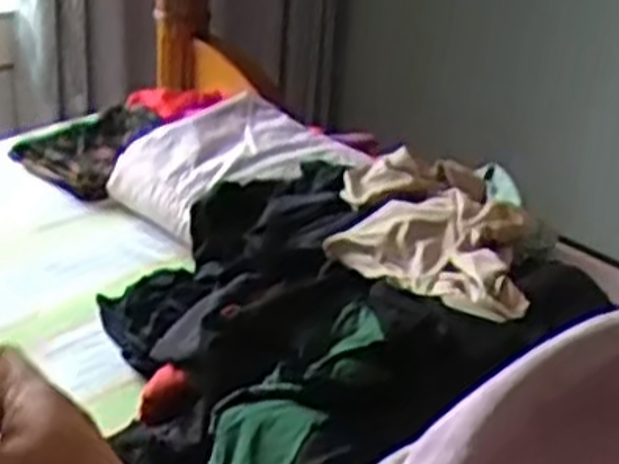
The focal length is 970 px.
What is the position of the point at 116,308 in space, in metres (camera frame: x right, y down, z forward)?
(-0.245, 0.097, 1.248)

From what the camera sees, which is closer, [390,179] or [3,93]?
[390,179]

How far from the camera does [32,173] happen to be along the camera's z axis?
5.193 feet

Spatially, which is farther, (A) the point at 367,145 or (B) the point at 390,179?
(A) the point at 367,145

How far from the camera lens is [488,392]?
0.782 metres

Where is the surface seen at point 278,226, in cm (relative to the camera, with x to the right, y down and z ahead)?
(-3.9, -0.7, 122.9)

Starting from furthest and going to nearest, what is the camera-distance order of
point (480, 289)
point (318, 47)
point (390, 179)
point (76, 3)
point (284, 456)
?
point (318, 47) > point (76, 3) > point (390, 179) > point (480, 289) > point (284, 456)

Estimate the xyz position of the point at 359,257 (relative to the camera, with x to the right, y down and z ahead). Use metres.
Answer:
(0.056, 0.029, 1.076)

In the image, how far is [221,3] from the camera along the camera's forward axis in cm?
263.7

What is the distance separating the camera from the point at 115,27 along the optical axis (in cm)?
232.9

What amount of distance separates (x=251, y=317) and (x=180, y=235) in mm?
429

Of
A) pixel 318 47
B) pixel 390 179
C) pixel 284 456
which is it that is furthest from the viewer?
pixel 318 47

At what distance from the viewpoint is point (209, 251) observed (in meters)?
1.321

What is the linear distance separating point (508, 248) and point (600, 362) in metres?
0.296

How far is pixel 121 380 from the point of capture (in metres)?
1.163

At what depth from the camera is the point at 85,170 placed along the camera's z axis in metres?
1.543

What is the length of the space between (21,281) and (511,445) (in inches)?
36.26

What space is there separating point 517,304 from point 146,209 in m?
0.650

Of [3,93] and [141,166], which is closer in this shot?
[141,166]

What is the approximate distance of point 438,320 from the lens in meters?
0.936

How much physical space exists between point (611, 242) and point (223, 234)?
1.609 meters

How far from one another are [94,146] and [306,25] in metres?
1.064

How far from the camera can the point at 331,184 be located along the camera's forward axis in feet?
4.177
